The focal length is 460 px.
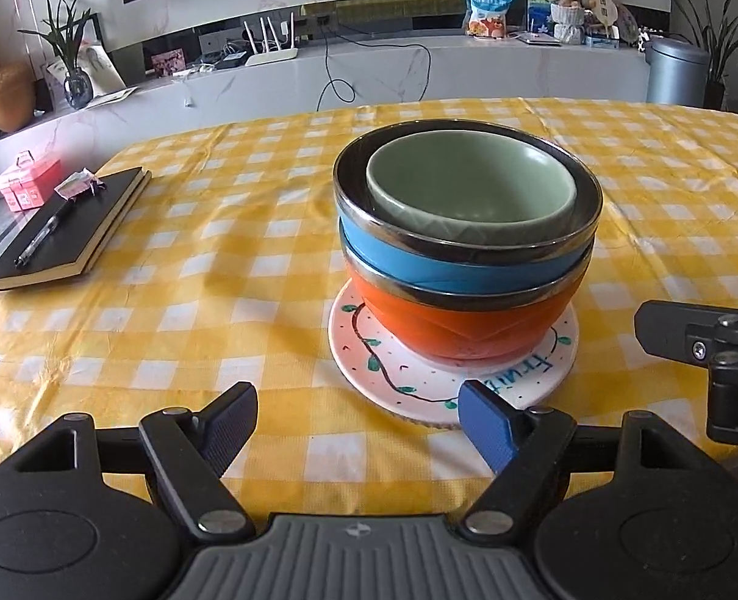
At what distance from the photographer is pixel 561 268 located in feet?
0.568

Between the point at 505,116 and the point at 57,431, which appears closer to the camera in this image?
the point at 57,431

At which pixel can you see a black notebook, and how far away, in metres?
(69, 228), 0.400 metres

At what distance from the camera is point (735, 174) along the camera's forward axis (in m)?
0.408

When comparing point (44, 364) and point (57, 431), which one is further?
point (44, 364)

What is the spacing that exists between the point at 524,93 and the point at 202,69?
1.272m

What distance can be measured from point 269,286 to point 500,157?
19.0cm

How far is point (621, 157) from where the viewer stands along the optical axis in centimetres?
45.3

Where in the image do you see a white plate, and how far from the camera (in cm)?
(386, 362), 25.0 cm

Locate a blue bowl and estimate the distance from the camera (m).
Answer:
(416,265), 0.173 m

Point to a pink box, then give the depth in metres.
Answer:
(29,182), 1.456 metres

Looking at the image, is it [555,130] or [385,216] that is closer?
[385,216]

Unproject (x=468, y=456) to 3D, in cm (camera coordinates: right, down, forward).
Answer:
(5.0, 7.8, 21.5)

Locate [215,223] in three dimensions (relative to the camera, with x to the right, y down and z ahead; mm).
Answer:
(-143, -71, 405)

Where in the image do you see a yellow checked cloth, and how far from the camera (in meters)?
(209, 301), 0.320 meters

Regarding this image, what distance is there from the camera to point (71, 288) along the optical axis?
35.7cm

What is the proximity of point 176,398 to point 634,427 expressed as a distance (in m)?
0.249

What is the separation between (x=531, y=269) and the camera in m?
0.167

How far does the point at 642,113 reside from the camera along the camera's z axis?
57.3 centimetres

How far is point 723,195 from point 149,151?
2.533 feet

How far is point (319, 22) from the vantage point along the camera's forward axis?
1.582m

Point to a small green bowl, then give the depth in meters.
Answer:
[471,185], 0.234 meters

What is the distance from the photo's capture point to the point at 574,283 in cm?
18.9
